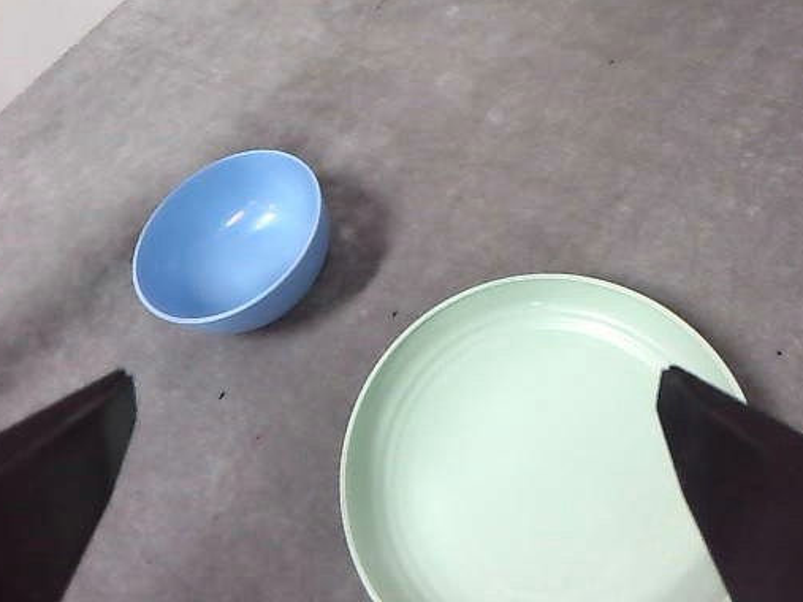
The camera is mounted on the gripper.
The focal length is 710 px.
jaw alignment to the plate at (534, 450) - right: 7.0cm and down: 17.0cm
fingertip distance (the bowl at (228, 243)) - 41.4cm
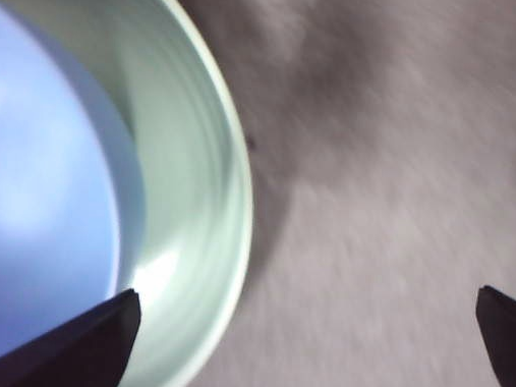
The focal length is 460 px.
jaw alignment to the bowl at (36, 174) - left: 11.1cm and up: 1.1cm
